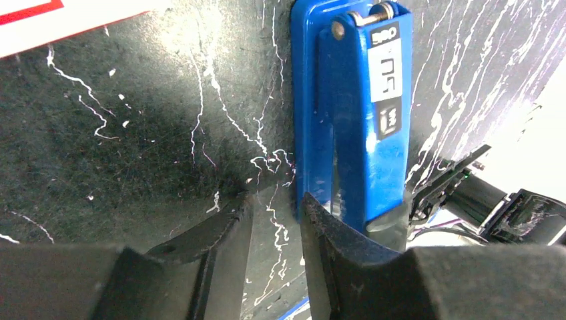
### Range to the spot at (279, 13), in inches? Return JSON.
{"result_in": 4.1}

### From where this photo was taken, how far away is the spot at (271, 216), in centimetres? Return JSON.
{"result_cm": 17.4}

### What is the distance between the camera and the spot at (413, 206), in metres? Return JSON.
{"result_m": 0.362}

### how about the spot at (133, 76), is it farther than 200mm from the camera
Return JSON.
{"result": false}

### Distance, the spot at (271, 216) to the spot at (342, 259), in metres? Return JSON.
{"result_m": 0.112}

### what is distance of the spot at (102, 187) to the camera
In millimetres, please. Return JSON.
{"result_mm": 99}

